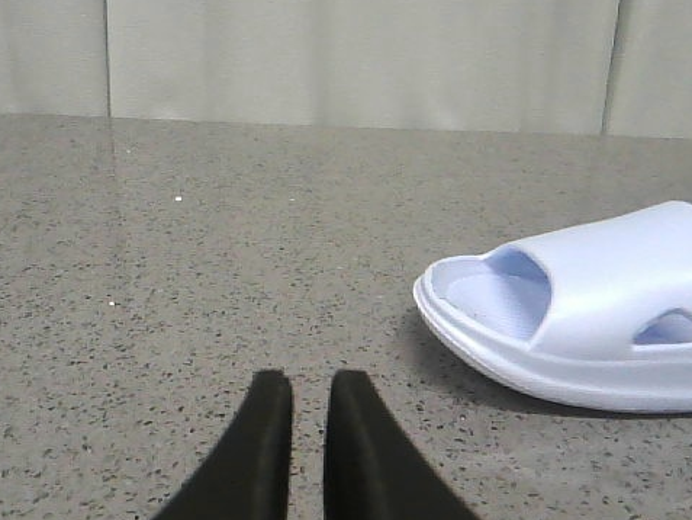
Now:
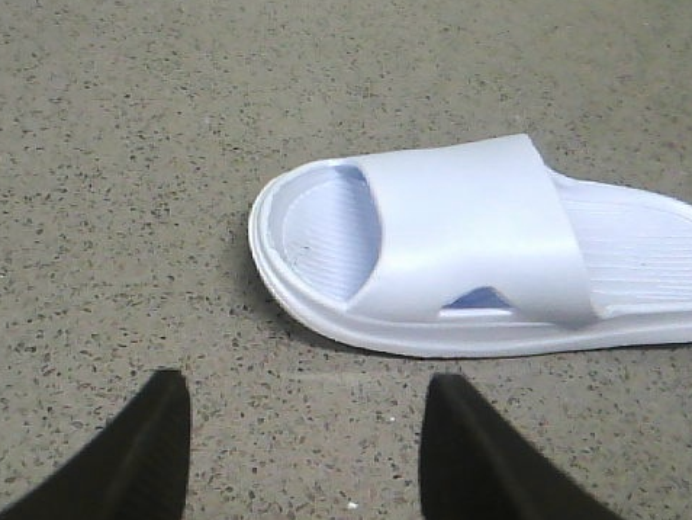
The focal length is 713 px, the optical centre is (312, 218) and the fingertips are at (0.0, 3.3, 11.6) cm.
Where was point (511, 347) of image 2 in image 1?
out of view
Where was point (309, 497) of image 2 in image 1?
out of view
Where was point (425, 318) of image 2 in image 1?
[619, 354]
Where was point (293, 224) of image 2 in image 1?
[457, 297]
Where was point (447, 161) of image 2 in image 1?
[608, 228]
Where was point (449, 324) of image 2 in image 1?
[646, 361]
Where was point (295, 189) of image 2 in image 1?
[452, 272]
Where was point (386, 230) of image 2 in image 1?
[555, 281]
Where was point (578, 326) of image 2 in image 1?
out of view
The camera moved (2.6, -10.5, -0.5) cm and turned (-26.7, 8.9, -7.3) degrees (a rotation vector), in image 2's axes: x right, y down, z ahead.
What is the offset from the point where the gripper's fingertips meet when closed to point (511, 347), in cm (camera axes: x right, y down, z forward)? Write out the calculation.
Match in image 1: out of view, so can't triangulate
Depth by eye ≈ 29.7 cm
Right of the camera = (x − centre x) × depth / focal length = (511 − 312) × 29.7 / 713 = 8.3 cm
Down from the camera = (y − centre y) × depth / focal length = (347 − 218) × 29.7 / 713 = 5.4 cm
From the fingertips = (right, down, depth) − fingertips = (8.3, 5.4, 29.7) − (0.0, 3.3, 11.6) = (8.3, 2.1, 18.1) cm
Would the fingertips close on that exact spot? no
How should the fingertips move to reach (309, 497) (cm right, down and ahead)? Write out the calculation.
Match in image 1: out of view, so can't triangulate
Depth by eye ≈ 24.8 cm
Right of the camera = (x − centre x) × depth / focal length = (309 − 312) × 24.8 / 713 = -0.1 cm
Down from the camera = (y − centre y) × depth / focal length = (497 − 218) × 24.8 / 713 = 9.7 cm
From the fingertips = (right, down, depth) − fingertips = (-0.1, 9.7, 24.8) − (0.0, 3.3, 11.6) = (-0.1, 6.4, 13.2) cm
Would the fingertips close on that exact spot? no
